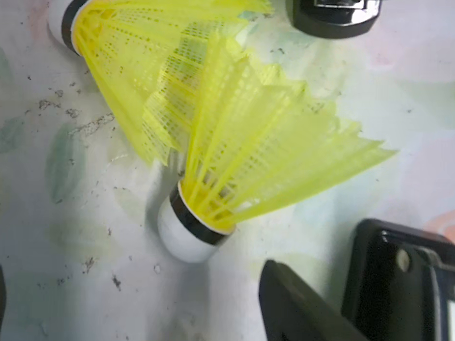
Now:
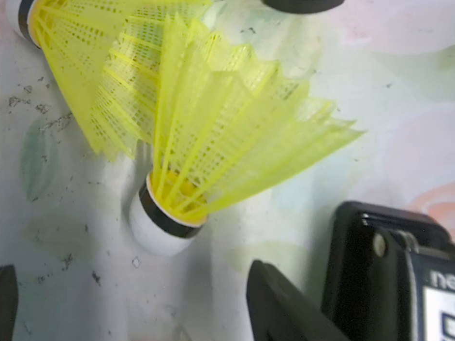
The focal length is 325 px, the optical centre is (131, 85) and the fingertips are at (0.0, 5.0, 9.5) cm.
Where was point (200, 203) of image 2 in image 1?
[233, 211]
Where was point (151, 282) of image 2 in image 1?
[172, 289]
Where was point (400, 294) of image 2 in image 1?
[424, 307]
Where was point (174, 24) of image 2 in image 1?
[223, 39]
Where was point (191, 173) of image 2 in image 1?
[229, 181]
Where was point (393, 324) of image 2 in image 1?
[417, 335]
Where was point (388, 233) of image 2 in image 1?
[412, 249]
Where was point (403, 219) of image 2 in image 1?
[421, 237]
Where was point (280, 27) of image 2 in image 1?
[308, 50]
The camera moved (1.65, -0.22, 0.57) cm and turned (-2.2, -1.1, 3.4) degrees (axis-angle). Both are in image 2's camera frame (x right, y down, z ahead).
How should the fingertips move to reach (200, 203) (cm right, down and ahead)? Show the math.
Match in image 1: (233, 211)
Lens distortion: small
Corrected for the turn = (233, 211) rotated by (2.2, 1.1, -3.4) degrees = (245, 191)
Shift in x = 245 - 200 = 45 px
Pixels from centre = 245 - 131 = 114 px
Depth = (focal length × move right - pixels from centre × move ahead) / shift = (325 × 1.65 - 114 × 0.57) / 45 = (536.25 - 64.98) / 45 = 471.27 / 45 = 10.5 cm
Right of the camera ≈ 2.2 cm
Down from the camera ≈ 3.6 cm
From the fingertips = (right, down, depth) - fingertips = (2.2, 3.6, 10.5) - (0.0, 5.0, 9.5) = (2.2, -1.4, 1.0) cm
If I closed now, would that point be between the fingertips? no
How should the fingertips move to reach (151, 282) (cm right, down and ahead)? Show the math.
Match in image 1: (172, 289)
Lens distortion: small
Corrected for the turn = (172, 289) rotated by (2.2, 1.1, -3.4) degrees = (189, 270)
Shift in x = 189 - 151 = 38 px
Pixels from centre = 189 - 131 = 58 px
Depth = (focal length × move right - pixels from centre × move ahead) / shift = (325 × 1.65 - 58 × 0.57) / 38 = (536.25 - 33.06) / 38 = 503.19 / 38 = 13.2 cm
Right of the camera ≈ 0.8 cm
Down from the camera ≈ 7.5 cm
From the fingertips = (right, down, depth) - fingertips = (0.8, 7.5, 13.2) - (0.0, 5.0, 9.5) = (0.8, 2.5, 3.7) cm
If I closed now, would that point be between the fingertips? no
